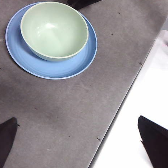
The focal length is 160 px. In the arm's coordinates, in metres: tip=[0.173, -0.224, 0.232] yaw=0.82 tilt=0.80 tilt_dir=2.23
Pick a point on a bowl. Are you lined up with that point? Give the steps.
Bowl: at (54, 29)
Going straight down, the gripper lands at: (61, 143)
Offset right in the image ≈ -0.027 m
Offset up in the image ≈ 0.252 m
Image right, in the arm's axes = (cos(yaw), sin(yaw)) = (cos(0.82), sin(0.82)) = (0.682, 0.731)
Image up, in the arm's axes = (-sin(yaw), cos(yaw)) = (-0.731, 0.682)
Move = offset right × image right + offset up × image up = -0.027 × (0.682, 0.731) + 0.252 × (-0.731, 0.682) = (-0.203, 0.152) m
New position = tip + move = (0.173, -0.224) + (-0.203, 0.152) = (-0.030, -0.072) m
Distance to move = √((-0.203)² + 0.152²) = 0.254 m
Lined up (within 0.02 m)? 0.254 ≥ 0.02, so no
